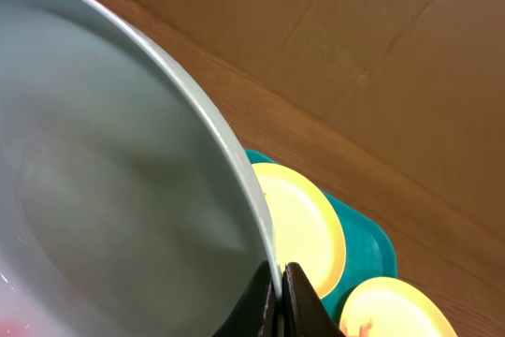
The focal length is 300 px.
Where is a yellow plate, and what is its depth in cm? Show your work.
Location: (307, 226)
Opposite edges: (289, 168), (323, 296)
Span in pixels = sqrt((323 - 289)**2 + (296 - 168)**2) = 132 px
True span ~ 17.7 cm
Depth = focal length * true span / span in pixels = 300 * 17.7 / 132 = 40.2 cm
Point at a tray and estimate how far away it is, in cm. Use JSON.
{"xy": [371, 262], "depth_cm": 45.1}
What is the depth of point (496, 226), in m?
0.724
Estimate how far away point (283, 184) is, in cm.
44.1
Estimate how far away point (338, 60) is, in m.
0.521
